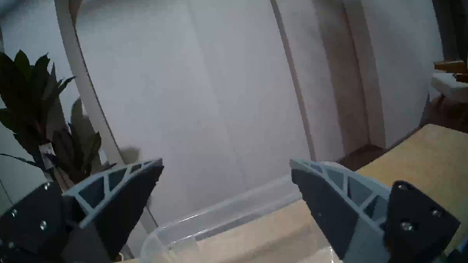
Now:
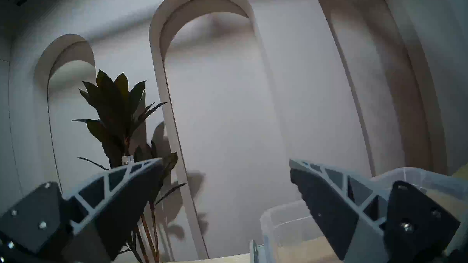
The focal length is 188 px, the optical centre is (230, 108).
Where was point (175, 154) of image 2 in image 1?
[97, 134]
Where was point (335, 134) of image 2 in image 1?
[269, 94]
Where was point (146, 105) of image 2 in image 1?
[57, 81]
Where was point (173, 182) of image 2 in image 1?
[103, 163]
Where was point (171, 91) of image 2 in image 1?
[87, 61]
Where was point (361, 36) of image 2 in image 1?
out of view
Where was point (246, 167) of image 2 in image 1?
[183, 135]
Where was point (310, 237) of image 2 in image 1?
[216, 245]
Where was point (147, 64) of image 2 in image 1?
[53, 32]
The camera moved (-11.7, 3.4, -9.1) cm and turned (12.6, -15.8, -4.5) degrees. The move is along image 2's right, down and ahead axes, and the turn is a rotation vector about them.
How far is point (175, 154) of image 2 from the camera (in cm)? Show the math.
Match in image 1: (97, 134)
Lens distortion: too large to triangulate
Depth by eye ≈ 115.7 cm
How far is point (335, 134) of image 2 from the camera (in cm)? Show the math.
Match in image 1: (269, 94)
Lens distortion: small
Without the rotation = (269, 94) rotated by (-12.6, 15.8, 4.5) degrees = (328, 142)
Parallax in y = 142 − 134 = 8 px, too small to triangulate
Depth by eye ≈ 123.7 cm
